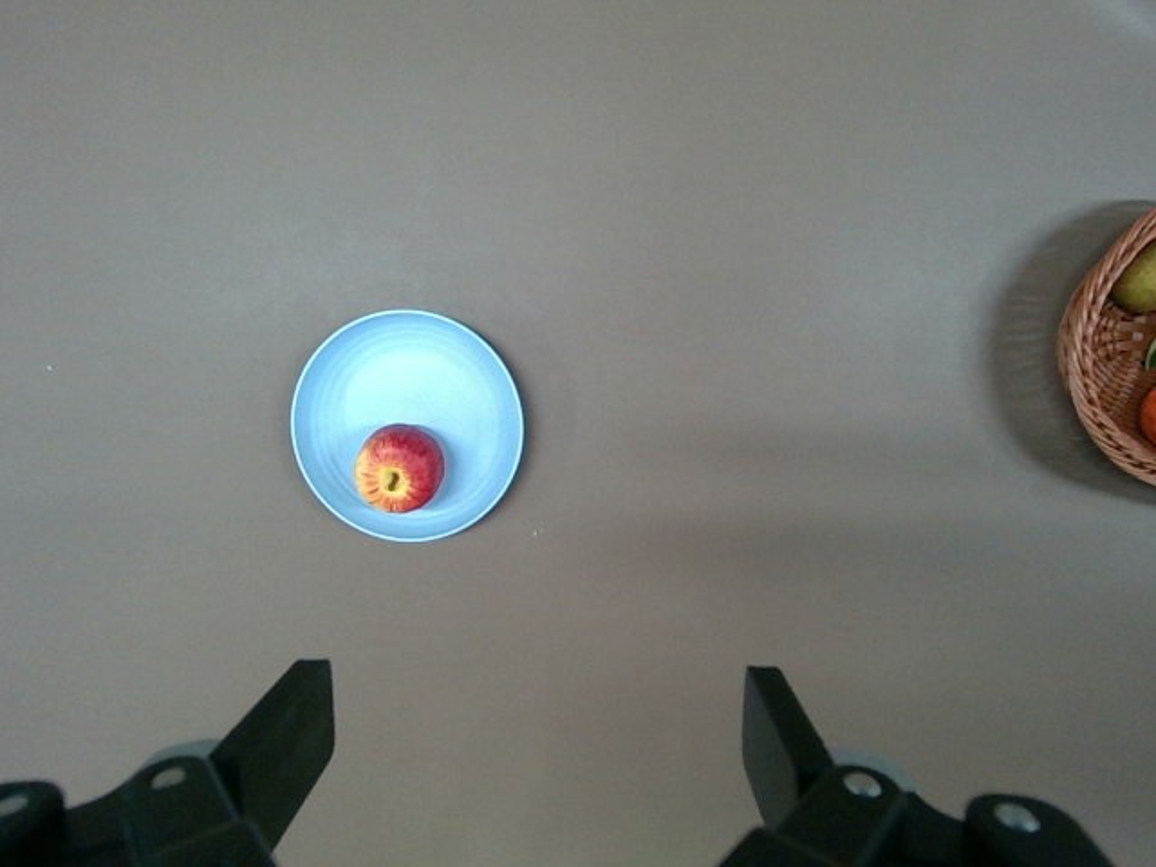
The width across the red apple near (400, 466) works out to 7.0 centimetres.
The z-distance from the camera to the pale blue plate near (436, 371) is 60.8 centimetres.
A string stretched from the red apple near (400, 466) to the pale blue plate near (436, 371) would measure 9.5 centimetres.
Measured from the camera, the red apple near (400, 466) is 56.3 centimetres away.
